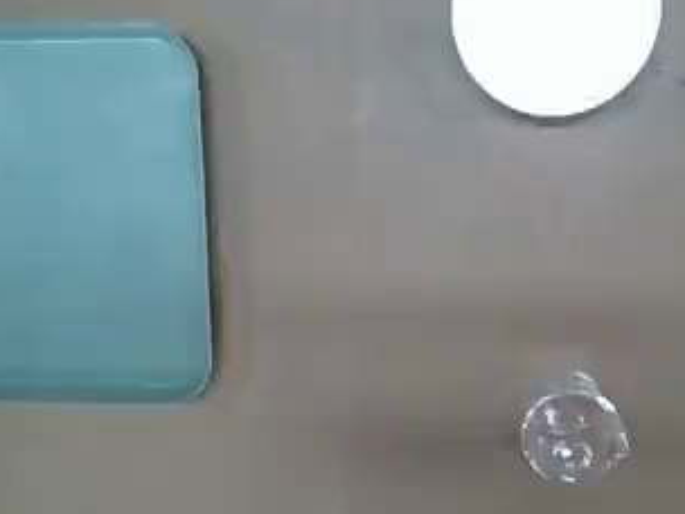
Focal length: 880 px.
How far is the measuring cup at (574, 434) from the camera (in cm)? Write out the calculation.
Real size ≈ 7.1 cm
Opposite edges: (530, 467), (614, 406)
Apparent size = √((614 - 530)² + (467 - 406)²) = 104 px
Distance from the camera = focal length · real size / apparent size = 880 · 7.1 / 104 = 60.1 cm
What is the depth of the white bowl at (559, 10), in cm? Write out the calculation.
Real size ≈ 11.9 cm
Opposite edges: (451, 9), (661, 9)
Apparent size = 661 - 451 = 210 px
Distance from the camera = focal length · real size / apparent size = 880 · 11.9 / 210 = 49.9 cm
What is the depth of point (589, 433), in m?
0.588
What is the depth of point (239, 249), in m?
0.581
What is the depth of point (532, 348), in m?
0.580
